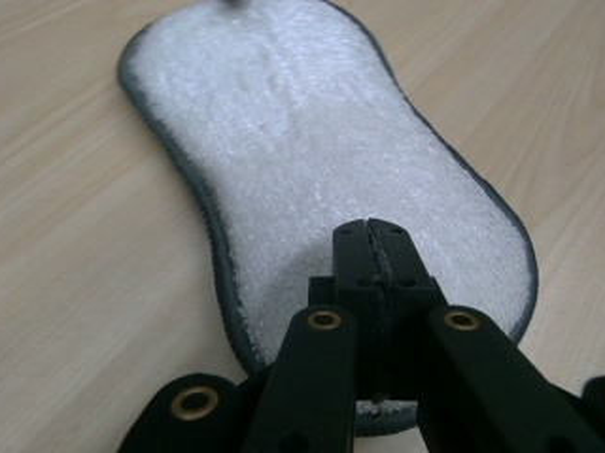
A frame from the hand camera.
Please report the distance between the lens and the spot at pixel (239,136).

~0.145 m.

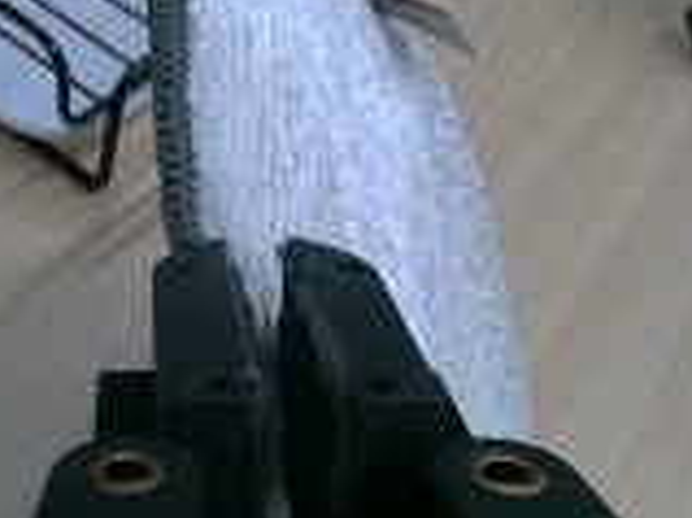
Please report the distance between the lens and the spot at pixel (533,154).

~0.343 m.

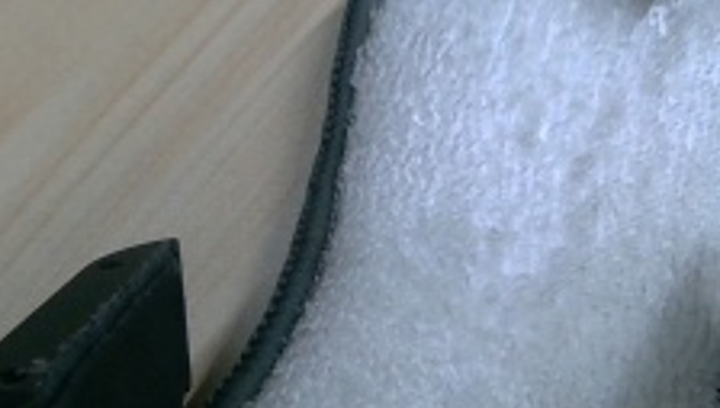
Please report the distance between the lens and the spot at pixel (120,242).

~0.120 m.

